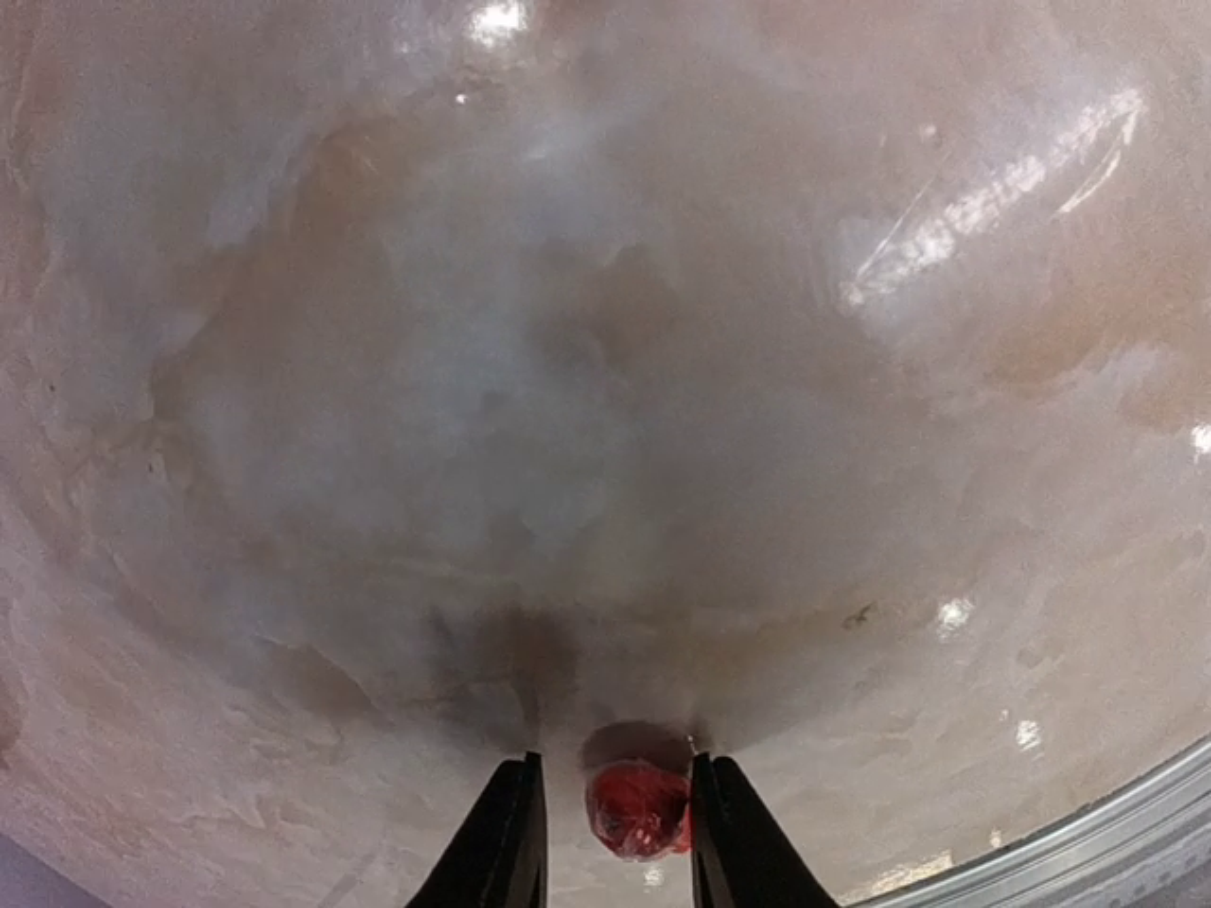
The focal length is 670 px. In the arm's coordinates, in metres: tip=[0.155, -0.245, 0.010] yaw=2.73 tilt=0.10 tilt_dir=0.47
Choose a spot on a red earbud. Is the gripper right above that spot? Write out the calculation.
Red earbud: at (638, 808)
Going straight down, the gripper lands at: (615, 785)
Gap right in the picture: about 0.004 m
Gap up in the picture: about 0.005 m (measured parallel to the ground, though from here the point appears below the landing spot)
Picture right, in the arm's axes = (cos(yaw), sin(yaw)) = (cos(2.73), sin(2.73)) = (-0.916, 0.400)
Picture up, in the arm's axes = (-sin(yaw), cos(yaw)) = (-0.400, -0.916)
Move = gap right * picture right + gap up * picture up = 0.004 * (-0.916, 0.400) + 0.005 * (-0.400, -0.916) = (-0.006, -0.003) m
New position = tip + move = (0.155, -0.245) + (-0.006, -0.003) = (0.149, -0.248) m
Length of the move = sqrt((-0.006)^2 + (-0.003)^2) = 0.007 m
Lined up (within 0.02 m)? 0.007 < 0.02, so yes
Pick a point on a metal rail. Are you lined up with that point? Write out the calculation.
Metal rail: at (1136, 814)
Going straight down, the gripper lands at: (615, 785)
Gap right in the picture: about 0.138 m
Gap up in the picture: about -0.056 m
Picture right, in the arm's axes = (cos(yaw), sin(yaw)) = (cos(2.73), sin(2.73)) = (-0.916, 0.400)
Picture up, in the arm's axes = (-sin(yaw), cos(yaw)) = (-0.400, -0.916)
Move = gap right * picture right + gap up * picture up = 0.138 * (-0.916, 0.400) + (-0.056) * (-0.400, -0.916) = (-0.104, 0.106) m
New position = tip + move = (0.155, -0.245) + (-0.104, 0.106) = (0.051, -0.139) m
Length of the move = sqrt((-0.104)^2 + 0.106^2) = 0.148 m
Lined up (within 0.02 m)? 0.148 >= 0.02, so no
